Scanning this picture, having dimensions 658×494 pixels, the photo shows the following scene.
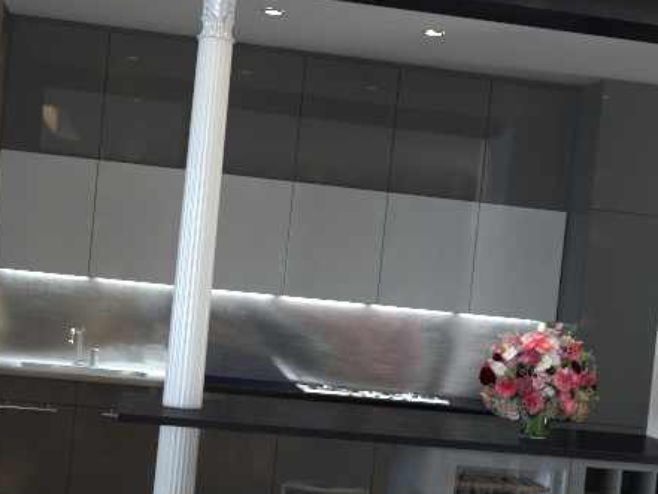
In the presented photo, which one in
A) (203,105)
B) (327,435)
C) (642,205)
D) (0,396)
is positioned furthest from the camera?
(642,205)

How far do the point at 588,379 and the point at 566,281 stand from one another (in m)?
2.46

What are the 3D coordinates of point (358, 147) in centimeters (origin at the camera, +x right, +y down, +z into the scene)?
(19, -62, 838)

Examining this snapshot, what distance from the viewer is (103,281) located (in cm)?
852

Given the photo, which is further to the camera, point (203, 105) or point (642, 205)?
point (642, 205)

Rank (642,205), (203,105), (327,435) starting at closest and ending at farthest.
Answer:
(327,435) → (203,105) → (642,205)

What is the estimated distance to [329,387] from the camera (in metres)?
8.29

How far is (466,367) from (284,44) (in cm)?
244

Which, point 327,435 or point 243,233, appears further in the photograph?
point 243,233

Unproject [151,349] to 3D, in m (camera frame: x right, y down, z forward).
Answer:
(-1.14, 0.67, 8.55)

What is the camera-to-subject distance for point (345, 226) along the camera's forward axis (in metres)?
8.36

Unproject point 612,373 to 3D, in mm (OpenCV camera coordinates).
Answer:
(1761, 787, 8133)

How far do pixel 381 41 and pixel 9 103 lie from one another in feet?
7.45

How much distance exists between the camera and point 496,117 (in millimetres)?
8496

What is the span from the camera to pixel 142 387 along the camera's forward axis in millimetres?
7759

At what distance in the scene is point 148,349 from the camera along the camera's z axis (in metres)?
8.54

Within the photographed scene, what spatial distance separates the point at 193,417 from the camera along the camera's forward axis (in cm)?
560

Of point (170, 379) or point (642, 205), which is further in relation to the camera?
point (642, 205)

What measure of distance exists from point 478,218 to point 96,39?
2.61m

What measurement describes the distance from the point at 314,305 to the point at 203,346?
2.73 m

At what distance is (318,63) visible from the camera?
835 centimetres

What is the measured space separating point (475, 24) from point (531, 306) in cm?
219

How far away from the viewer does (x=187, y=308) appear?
19.6 feet
